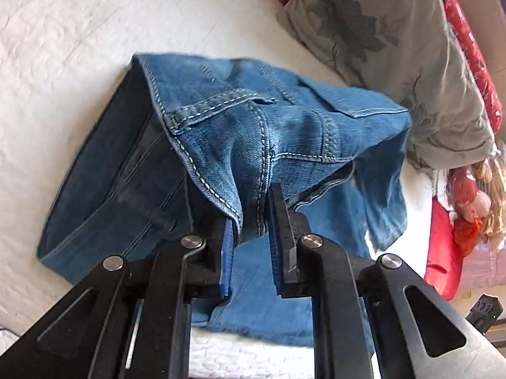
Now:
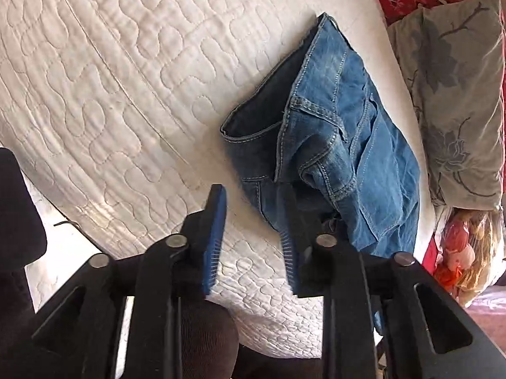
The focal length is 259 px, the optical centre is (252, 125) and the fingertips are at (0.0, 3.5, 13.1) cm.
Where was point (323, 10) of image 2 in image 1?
[137, 51]
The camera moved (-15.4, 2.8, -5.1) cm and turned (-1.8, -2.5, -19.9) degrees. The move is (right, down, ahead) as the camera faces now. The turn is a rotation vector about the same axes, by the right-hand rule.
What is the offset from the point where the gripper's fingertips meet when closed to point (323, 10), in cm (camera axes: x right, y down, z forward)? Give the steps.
Match in image 1: (137, 51)
Lens distortion: too large to triangulate
Depth by eye ≈ 29.4 cm
Right of the camera ≈ 8.9 cm
Down from the camera ≈ -14.4 cm
Offset = (right, down, depth) - fingertips = (8.9, -14.4, 29.4) - (0.0, 3.5, 13.1) = (8.9, -17.9, 16.3) cm
Would the fingertips close on that exact spot? no
